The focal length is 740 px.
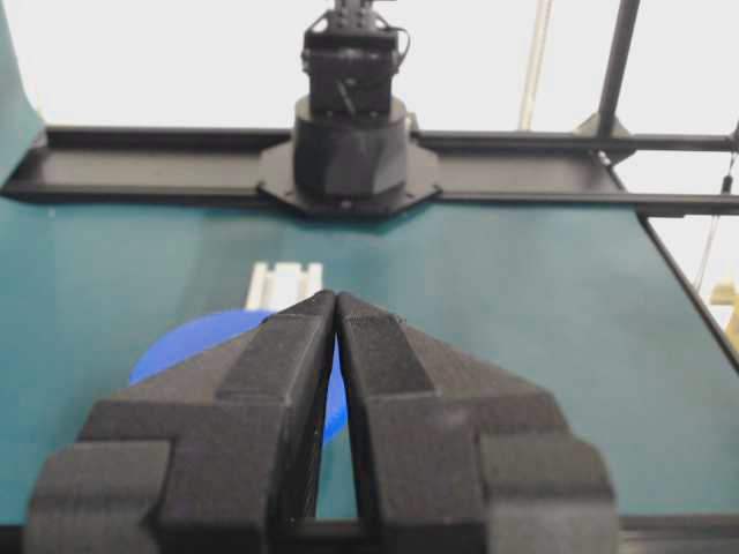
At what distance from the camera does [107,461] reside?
7.9cm

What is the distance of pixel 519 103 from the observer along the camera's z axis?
122.7 centimetres

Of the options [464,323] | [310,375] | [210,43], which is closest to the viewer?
[310,375]

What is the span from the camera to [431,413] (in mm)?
93

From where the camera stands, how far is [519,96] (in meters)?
1.221

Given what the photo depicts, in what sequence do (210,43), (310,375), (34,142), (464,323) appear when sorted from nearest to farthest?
(310,375)
(464,323)
(34,142)
(210,43)

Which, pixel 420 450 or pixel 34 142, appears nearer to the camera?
pixel 420 450

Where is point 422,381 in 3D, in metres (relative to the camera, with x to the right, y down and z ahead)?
(0.009, 0.015, 0.103)

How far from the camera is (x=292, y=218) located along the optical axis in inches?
31.50

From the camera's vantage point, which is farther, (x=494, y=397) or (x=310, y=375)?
(x=310, y=375)

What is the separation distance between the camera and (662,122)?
128.3 cm

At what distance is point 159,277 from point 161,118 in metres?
0.571

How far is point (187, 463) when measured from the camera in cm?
8.6

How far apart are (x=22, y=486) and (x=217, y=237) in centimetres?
34.3

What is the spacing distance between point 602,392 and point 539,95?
763mm

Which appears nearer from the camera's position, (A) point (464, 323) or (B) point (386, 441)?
(B) point (386, 441)

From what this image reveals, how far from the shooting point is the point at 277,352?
0.117 m

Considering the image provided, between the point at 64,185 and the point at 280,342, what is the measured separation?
78.0cm

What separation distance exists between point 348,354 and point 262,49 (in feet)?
3.545

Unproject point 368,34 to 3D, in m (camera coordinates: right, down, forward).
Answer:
(0.012, -0.235, 0.724)

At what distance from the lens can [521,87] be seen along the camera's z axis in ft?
3.970

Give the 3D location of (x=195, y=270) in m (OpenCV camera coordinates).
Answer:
(-0.155, -0.002, 0.707)

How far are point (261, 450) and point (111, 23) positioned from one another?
3.773 ft
